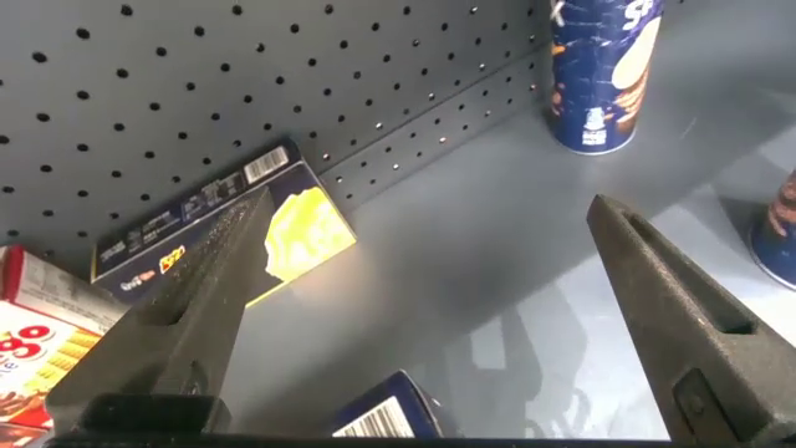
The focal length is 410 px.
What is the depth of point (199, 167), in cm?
28.9
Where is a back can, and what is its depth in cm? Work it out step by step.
Location: (602, 75)
Edges: (552, 73), (647, 79)
Span in the image = √((647 − 552)² + (79 − 73)²) = 95 px
True span ≈ 6.5 cm
Depth = focal length × true span ÷ span in the image = 410 × 6.5 ÷ 95 = 28.1 cm
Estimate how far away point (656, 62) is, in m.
0.38
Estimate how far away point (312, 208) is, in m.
0.31
